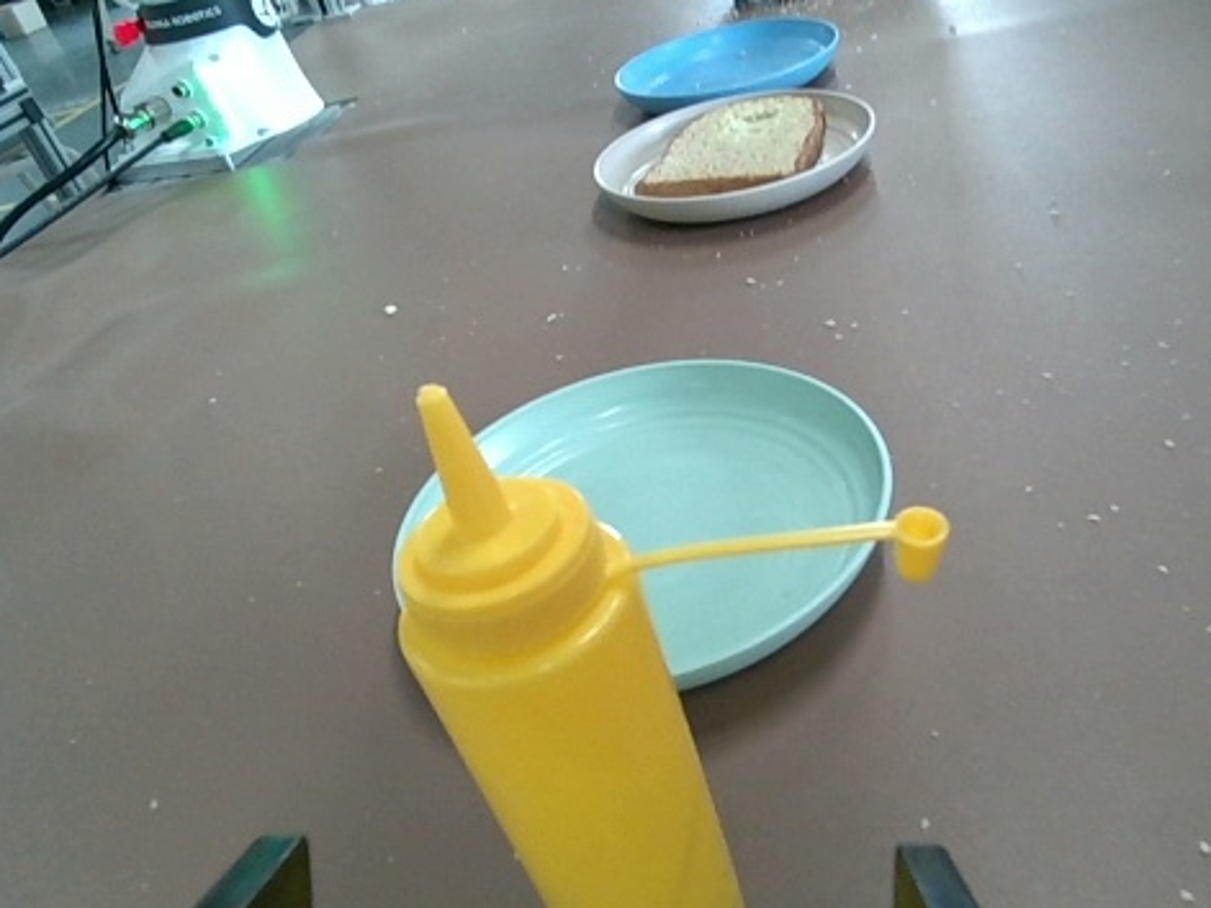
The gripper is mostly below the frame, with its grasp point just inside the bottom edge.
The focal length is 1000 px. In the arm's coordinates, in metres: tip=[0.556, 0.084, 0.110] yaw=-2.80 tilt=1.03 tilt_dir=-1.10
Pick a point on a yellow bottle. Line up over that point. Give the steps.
Yellow bottle: pixel (525, 628)
Spot straight below the gripper: below the image
Error right in the image ≈ -0.010 m
Error up in the image ≈ 0.031 m
Image right, in the arm's axes = (cos(yaw), sin(yaw)) = (cos(-2.80), sin(-2.80)) = (-0.942, -0.335)
Image up, in the arm's axes = (-sin(yaw), cos(yaw)) = (0.335, -0.942)
Move = error right · image right + error up · image up = -0.010 · (-0.942, -0.335) + 0.031 · (0.335, -0.942) = (0.020, -0.026) m
Goal = tip + move = (0.556, 0.084) + (0.020, -0.026) = (0.576, 0.058) m
Distance to move = √(0.020² + (-0.026)²) = 0.033 m
Lined up already (within 0.02 m)? 0.033 ≥ 0.02, so no
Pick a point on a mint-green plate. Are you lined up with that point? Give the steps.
Mint-green plate: pixel (680, 448)
Spot straight below the gripper: below the image
Error right in the image ≈ -0.008 m
Error up in the image ≈ 0.272 m
Image right, in the arm's axes = (cos(yaw), sin(yaw)) = (cos(-2.80), sin(-2.80)) = (-0.942, -0.335)
Image up, in the arm's axes = (-sin(yaw), cos(yaw)) = (0.335, -0.942)
Move = error right · image right + error up · image up = -0.008 · (-0.942, -0.335) + 0.272 · (0.335, -0.942) = (0.099, -0.254) m
Goal = tip + move = (0.556, 0.084) + (0.099, -0.254) = (0.655, -0.170) m
Distance to move = √(0.099² + (-0.254)²) = 0.273 m
Lined up (within 0.02 m)? 0.273 ≥ 0.02, so no
